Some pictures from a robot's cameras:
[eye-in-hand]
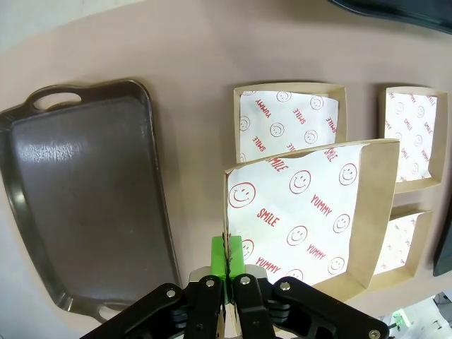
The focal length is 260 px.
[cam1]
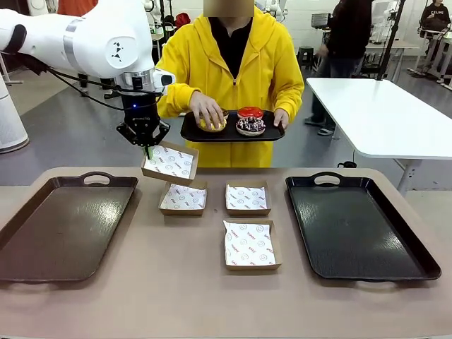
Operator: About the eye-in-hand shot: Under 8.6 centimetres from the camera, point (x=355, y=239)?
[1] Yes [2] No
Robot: [2] No
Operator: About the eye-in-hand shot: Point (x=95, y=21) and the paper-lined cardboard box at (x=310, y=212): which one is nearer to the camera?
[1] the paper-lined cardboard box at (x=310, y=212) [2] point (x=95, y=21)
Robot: [1] the paper-lined cardboard box at (x=310, y=212)
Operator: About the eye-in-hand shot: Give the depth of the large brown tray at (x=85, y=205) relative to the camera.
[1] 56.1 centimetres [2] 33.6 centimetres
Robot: [2] 33.6 centimetres
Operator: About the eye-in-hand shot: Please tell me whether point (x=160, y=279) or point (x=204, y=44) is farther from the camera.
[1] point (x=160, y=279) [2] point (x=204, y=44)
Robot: [1] point (x=160, y=279)
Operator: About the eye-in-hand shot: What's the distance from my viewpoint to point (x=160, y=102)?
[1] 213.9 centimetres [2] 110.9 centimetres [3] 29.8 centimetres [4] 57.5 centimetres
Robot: [3] 29.8 centimetres
